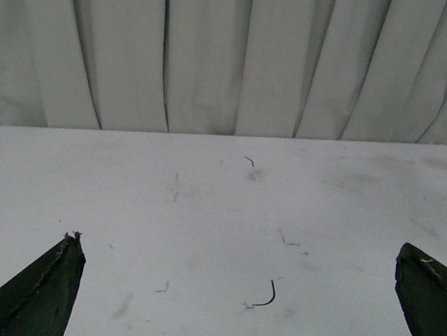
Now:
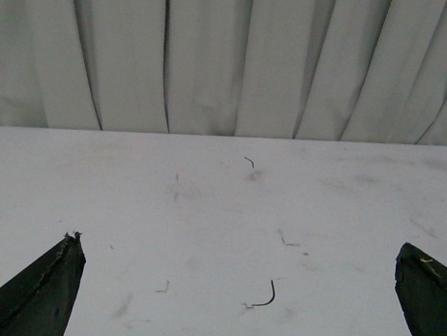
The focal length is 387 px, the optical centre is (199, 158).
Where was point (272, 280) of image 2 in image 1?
[272, 280]
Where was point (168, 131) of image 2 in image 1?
[168, 130]
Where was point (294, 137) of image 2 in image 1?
[294, 136]
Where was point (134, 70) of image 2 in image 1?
[133, 69]
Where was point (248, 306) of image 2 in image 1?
[248, 306]
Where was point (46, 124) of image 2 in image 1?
[46, 123]
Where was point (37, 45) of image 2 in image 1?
[36, 44]
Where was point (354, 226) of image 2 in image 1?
[354, 225]
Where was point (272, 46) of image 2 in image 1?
[272, 45]
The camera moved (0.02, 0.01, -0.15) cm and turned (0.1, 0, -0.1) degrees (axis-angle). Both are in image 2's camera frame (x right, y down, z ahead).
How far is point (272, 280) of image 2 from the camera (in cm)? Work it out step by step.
Match in image 1: (272, 280)
Lens distortion: small
With the camera's turn undone = (272, 280) rotated by (-0.1, 0, 0.1) degrees = (272, 281)
Shift in y = 281 − 280 = 1 px, too small to triangulate
Depth ≈ 42.5 cm
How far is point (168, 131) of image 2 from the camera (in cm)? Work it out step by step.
Match in image 1: (168, 130)
Lens distortion: small
With the camera's turn undone = (168, 130) rotated by (-0.1, 0, 0.1) degrees = (168, 131)
Shift in x = 168 − 168 = 0 px, too small to triangulate
Depth ≈ 70.3 cm
